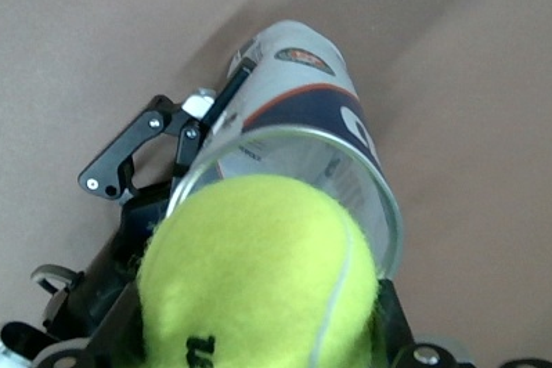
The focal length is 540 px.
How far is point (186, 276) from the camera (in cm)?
12.8
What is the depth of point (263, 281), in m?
0.125
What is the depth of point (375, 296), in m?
0.140
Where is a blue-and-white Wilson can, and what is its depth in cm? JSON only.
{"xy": [293, 122], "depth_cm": 16.7}
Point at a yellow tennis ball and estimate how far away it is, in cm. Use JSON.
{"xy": [259, 278], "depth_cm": 12.5}
